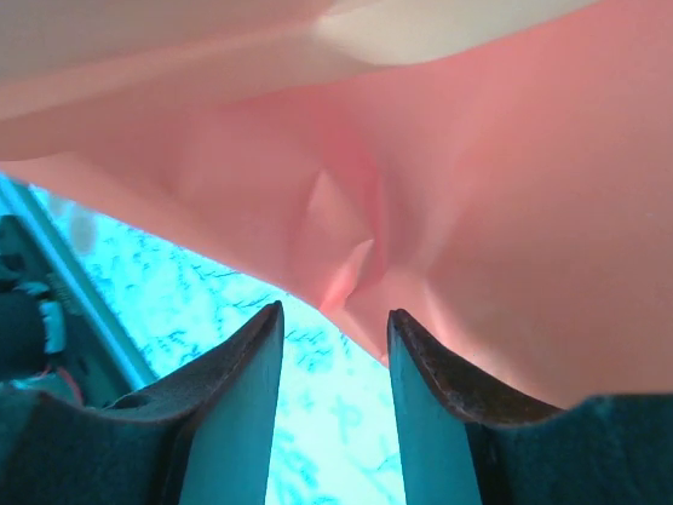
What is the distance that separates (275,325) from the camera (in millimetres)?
127

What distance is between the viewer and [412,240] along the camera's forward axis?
0.191m

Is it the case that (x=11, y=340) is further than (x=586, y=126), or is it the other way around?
(x=11, y=340)

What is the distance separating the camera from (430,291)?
18.8 cm

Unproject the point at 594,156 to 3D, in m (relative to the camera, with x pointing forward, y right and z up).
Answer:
(0.156, 0.085, 0.032)

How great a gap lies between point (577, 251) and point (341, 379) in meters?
0.112

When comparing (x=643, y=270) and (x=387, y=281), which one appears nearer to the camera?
(x=643, y=270)

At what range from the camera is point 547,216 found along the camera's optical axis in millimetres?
164

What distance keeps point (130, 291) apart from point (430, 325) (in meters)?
0.201

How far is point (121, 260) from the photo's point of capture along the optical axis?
303 millimetres

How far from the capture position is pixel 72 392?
0.318 m

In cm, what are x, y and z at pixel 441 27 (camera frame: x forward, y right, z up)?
(17.6, 3.9, 8.3)

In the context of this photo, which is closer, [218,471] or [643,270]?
[218,471]

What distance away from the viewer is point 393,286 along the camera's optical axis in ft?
0.641

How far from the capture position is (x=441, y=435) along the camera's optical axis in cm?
7.0

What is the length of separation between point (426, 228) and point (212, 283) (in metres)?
0.127

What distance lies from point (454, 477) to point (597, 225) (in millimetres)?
123

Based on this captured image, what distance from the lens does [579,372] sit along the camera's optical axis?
0.525 ft

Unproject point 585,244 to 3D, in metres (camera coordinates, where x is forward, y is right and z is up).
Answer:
(0.158, 0.083, 0.003)

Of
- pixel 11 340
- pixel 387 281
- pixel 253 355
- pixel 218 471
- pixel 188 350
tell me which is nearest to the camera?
pixel 218 471

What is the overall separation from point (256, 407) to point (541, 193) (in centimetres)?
12.3

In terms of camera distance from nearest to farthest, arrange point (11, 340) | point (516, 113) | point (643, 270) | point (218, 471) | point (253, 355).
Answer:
1. point (218, 471)
2. point (253, 355)
3. point (643, 270)
4. point (516, 113)
5. point (11, 340)

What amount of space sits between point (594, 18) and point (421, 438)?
0.147 m
